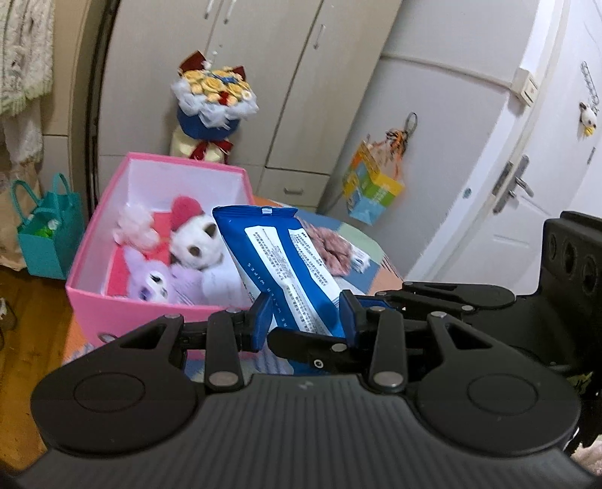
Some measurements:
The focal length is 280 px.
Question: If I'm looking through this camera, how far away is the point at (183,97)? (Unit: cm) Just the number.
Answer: 63.4

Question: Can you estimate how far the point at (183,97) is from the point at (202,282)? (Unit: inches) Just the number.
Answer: 20.9

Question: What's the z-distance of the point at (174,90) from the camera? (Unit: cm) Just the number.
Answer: 62.7

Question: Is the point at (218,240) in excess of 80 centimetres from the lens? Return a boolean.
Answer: False

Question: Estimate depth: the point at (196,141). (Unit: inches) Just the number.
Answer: 30.7

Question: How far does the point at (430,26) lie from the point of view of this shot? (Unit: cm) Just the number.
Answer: 79.1

